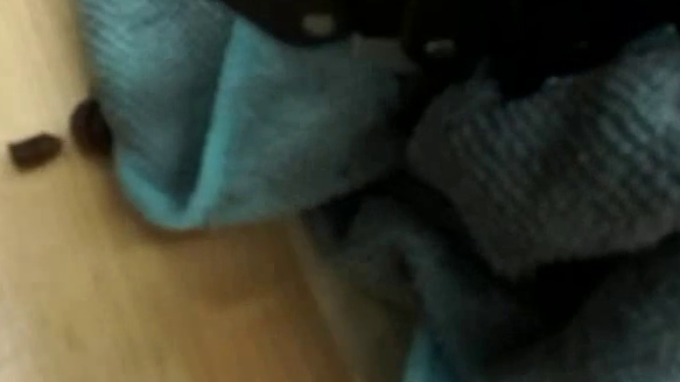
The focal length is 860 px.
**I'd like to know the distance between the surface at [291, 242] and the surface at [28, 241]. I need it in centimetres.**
About 6.0 cm

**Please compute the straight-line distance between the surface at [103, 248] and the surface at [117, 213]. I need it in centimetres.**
About 0.9 cm

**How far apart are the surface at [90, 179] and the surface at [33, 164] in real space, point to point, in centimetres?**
About 1.4 cm

